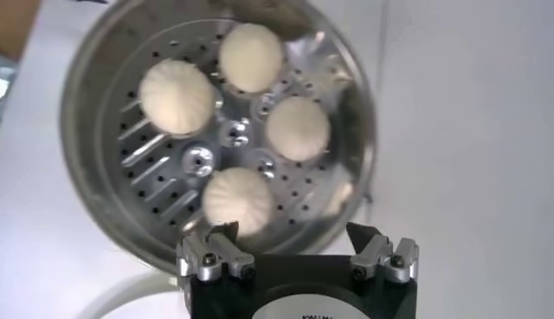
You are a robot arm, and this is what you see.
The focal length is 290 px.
The width across the baozi @ (297, 127) works out to 7.1 cm.
Relative to the camera, the baozi @ (297, 127) sits at a depth of 32.4 cm.
